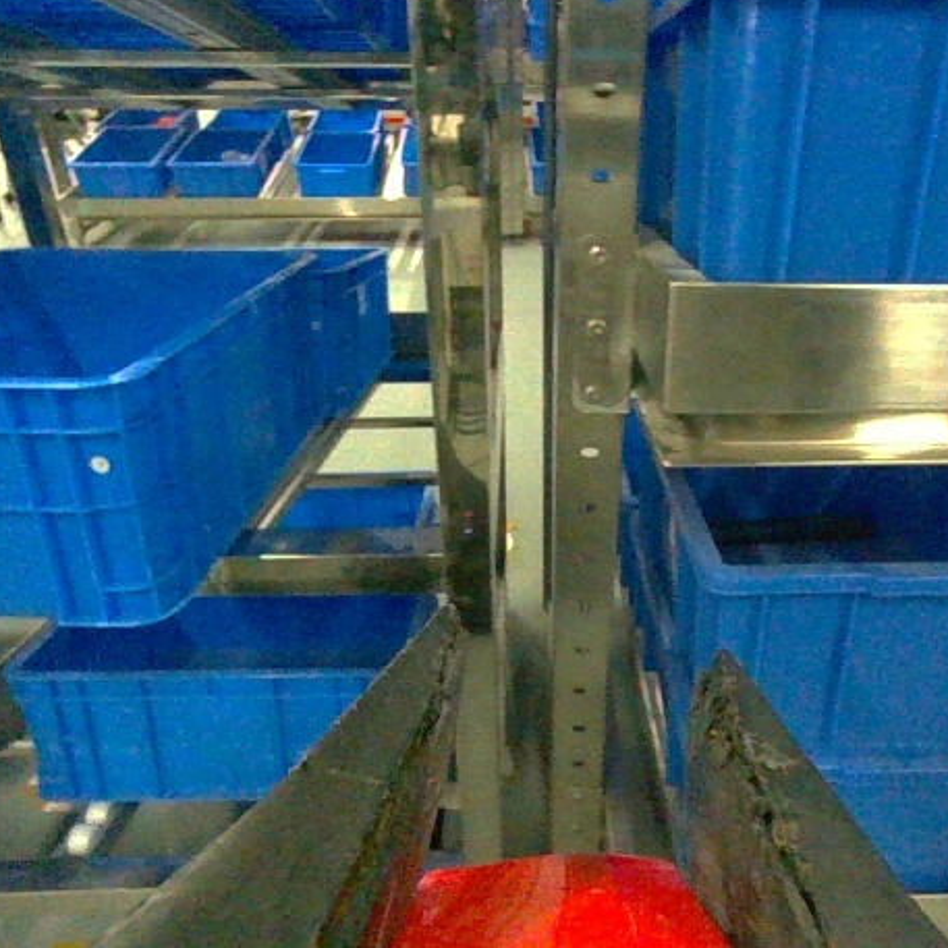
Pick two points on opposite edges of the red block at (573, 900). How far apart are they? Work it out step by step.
Real span: about 2.7 cm
Edge pixels: (413, 900), (698, 900)
Apparent span = 698 - 413 = 285 px
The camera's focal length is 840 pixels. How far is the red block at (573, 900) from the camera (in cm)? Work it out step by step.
Depth = focal length * real span / apparent span = 840 * 2.7 / 285 = 8.0 cm
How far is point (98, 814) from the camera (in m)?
0.899
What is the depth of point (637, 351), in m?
0.548
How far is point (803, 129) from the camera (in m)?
0.393
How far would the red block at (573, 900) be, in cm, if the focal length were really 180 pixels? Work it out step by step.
Depth = focal length * real span / apparent span = 180 * 2.7 / 285 = 1.7 cm
